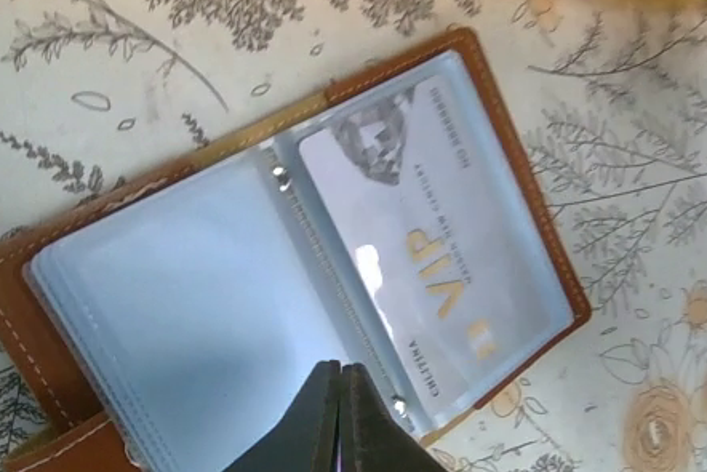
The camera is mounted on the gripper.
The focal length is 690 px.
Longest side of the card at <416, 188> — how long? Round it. 9 cm.
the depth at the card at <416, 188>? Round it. 19 cm.
